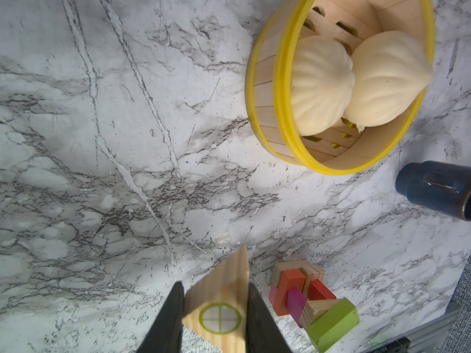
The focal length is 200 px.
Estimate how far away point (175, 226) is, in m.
0.226
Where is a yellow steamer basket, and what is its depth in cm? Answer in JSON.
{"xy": [280, 91], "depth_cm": 15.4}
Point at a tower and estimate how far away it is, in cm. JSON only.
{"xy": [303, 293], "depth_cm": 27.8}
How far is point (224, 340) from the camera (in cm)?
8.6
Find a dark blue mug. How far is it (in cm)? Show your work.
Pixel: (439, 189)
Endpoints: (438, 211), (446, 163)
Apparent size = √((446 - 438)² + (211 - 163)²) = 49 px
Physical size ≈ 6.2 cm
Depth = focal length · physical size / apparent size = 200 · 6.2 / 49 = 25.3 cm
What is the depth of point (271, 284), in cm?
29.9
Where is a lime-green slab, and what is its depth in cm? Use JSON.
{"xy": [333, 320], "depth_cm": 22.1}
